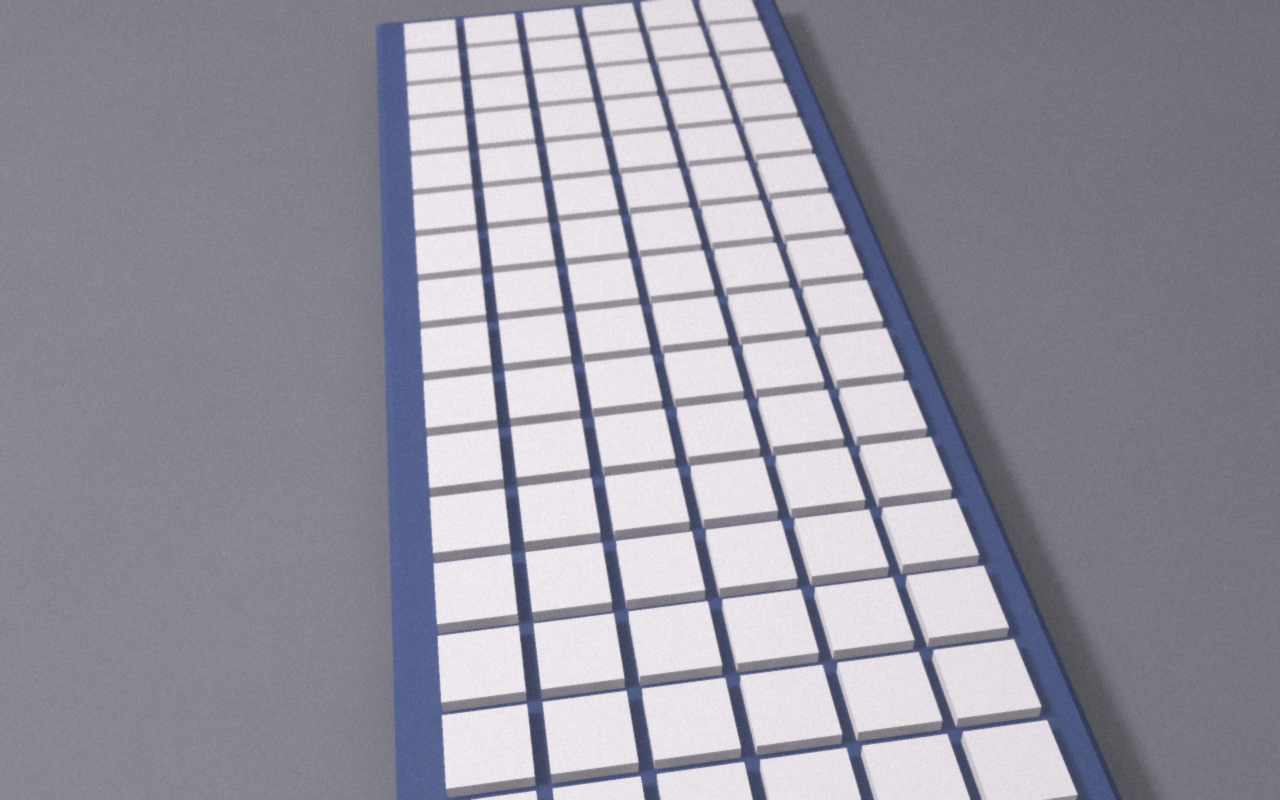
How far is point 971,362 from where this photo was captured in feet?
1.233

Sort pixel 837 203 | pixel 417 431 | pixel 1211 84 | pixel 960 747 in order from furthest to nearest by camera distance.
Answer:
1. pixel 1211 84
2. pixel 837 203
3. pixel 417 431
4. pixel 960 747

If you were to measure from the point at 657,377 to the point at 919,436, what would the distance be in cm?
6.3

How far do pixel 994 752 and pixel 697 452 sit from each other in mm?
94

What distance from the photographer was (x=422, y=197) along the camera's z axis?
1.329 feet

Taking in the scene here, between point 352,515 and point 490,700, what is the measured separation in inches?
2.96

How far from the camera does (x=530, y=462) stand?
1.082 ft

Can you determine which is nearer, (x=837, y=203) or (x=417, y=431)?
(x=417, y=431)

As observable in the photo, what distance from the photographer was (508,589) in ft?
0.996

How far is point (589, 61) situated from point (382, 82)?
64 mm

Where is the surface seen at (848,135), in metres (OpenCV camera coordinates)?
(0.063, -0.080, 0.452)

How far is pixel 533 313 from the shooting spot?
1.213ft

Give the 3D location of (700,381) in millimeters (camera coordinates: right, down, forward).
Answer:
(14, -4, 348)

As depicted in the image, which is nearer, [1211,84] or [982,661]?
[982,661]

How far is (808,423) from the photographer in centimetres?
33.7

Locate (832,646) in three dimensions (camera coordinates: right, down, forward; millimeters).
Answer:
(37, 48, 291)

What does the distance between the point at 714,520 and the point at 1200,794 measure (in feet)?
0.355

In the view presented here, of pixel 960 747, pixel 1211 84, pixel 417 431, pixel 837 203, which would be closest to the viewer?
pixel 960 747

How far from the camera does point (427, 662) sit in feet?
0.965

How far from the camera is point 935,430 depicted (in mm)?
338

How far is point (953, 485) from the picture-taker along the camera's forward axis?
326 mm

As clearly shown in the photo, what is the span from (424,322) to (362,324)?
3.3cm

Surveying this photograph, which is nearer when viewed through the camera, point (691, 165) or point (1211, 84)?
point (691, 165)
